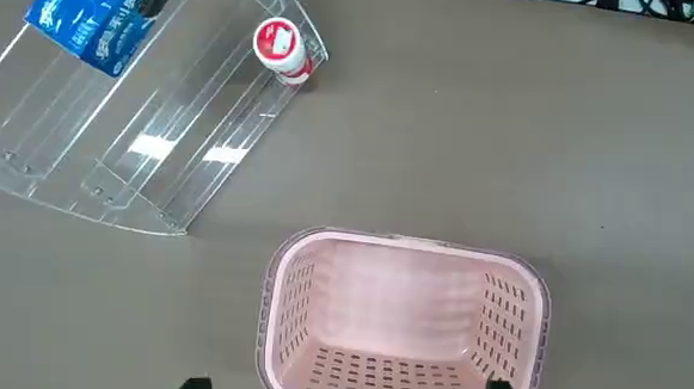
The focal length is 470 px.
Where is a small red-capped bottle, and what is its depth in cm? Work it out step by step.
Position in the image: (280, 50)
Edge pixels: (266, 68), (300, 34)
Apparent size = √((300 − 266)² + (68 − 34)²) = 48 px
Real size ≈ 5.4 cm
Distance = focal length × real size / apparent size = 470 × 5.4 / 48 = 52.9 cm
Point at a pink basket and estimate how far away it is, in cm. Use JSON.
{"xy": [405, 327], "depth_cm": 65.7}
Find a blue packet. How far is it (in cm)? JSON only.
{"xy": [105, 10], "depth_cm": 38.0}
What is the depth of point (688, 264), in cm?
66.1
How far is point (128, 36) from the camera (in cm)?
41.6
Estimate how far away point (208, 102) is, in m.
0.635
